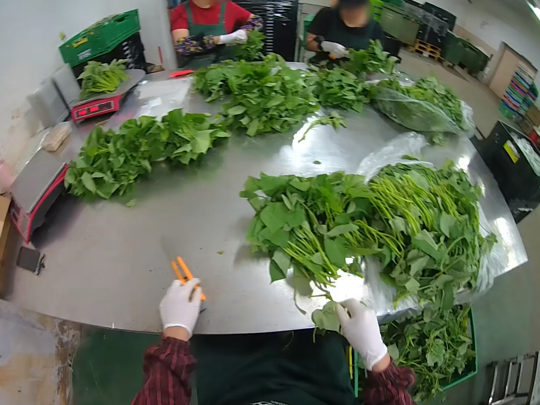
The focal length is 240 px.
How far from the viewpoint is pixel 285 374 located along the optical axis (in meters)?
0.431

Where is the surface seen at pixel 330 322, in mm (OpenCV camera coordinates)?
(136, 263, 468)

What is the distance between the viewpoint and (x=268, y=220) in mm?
520

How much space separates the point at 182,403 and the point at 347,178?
0.627 m

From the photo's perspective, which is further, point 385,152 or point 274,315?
point 385,152

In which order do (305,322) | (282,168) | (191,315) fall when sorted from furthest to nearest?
(282,168)
(305,322)
(191,315)

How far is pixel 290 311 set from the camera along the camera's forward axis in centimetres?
48.0

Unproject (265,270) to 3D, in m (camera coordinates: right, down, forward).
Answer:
(-0.011, 0.155, 0.536)

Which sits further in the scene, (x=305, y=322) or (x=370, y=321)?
(x=305, y=322)

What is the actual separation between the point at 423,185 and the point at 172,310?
2.256ft

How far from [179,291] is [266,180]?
0.299 m

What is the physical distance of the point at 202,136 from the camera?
0.666 m

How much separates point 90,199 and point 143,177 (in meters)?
0.208

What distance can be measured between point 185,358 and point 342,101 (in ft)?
3.412

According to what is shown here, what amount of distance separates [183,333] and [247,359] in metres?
0.193

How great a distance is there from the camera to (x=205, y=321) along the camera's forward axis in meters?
0.458

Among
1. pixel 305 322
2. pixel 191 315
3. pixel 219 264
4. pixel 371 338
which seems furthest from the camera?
pixel 219 264

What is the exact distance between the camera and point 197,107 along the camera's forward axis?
36.47 inches

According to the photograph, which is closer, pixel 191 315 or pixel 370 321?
pixel 370 321

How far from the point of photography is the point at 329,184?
544 mm

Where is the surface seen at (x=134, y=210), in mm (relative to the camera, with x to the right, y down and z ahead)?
(-393, 18, 614)

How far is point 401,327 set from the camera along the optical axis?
0.637m

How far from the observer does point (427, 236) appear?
1.471 ft
